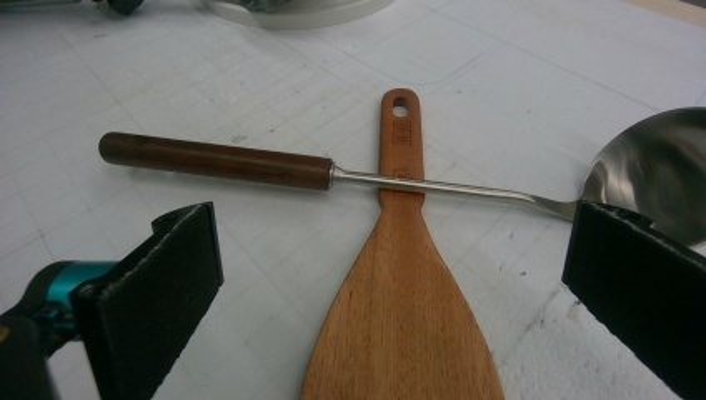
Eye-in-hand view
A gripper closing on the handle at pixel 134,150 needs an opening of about 1.6 centimeters.
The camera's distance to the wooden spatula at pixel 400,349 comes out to 14.2 centimeters.
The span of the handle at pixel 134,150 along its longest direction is 12.6 centimeters.
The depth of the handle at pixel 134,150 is 19.0 centimeters.
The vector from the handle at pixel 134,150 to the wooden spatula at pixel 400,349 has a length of 16.6 centimeters.
